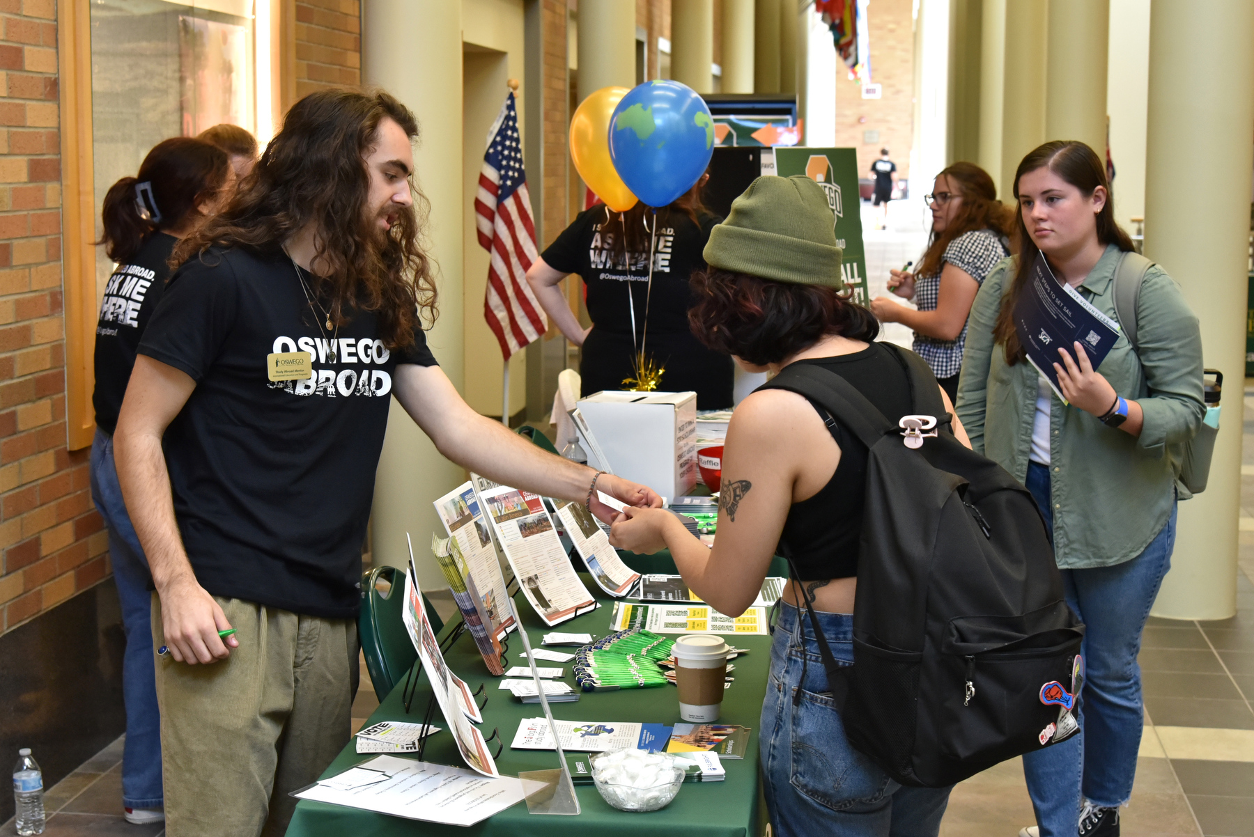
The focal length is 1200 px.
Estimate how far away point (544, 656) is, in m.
2.39
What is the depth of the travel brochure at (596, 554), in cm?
292.0
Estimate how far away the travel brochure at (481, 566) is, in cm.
234.8
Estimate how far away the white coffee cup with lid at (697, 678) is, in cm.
202.9
